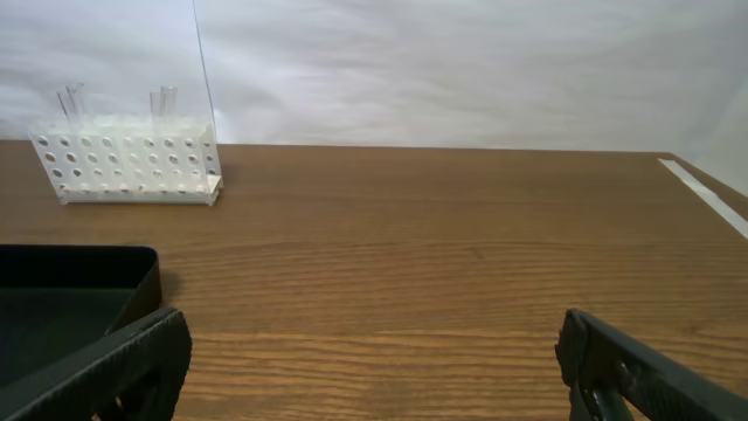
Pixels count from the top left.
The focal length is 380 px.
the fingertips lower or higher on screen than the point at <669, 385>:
higher
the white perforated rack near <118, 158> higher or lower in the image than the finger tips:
higher
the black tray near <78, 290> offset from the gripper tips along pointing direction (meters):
0.182
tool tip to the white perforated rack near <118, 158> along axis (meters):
0.327
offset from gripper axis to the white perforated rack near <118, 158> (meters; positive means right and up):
-0.291, -0.074
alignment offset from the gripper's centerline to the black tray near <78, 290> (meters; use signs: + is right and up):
-0.260, -0.142
